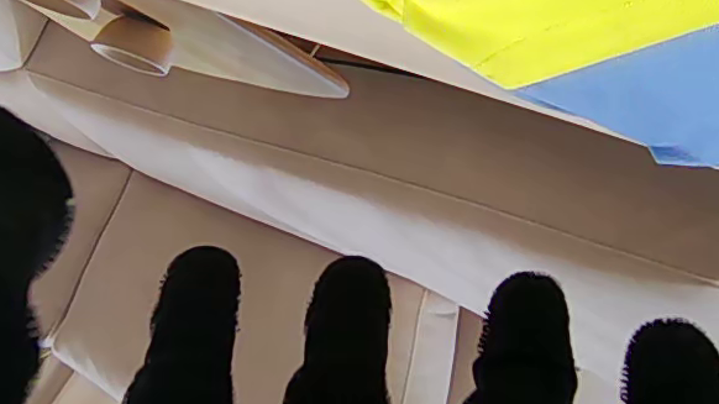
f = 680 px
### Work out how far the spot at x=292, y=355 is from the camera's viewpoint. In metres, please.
0.62

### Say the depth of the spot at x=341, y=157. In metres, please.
0.65

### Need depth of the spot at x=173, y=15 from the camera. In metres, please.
0.79

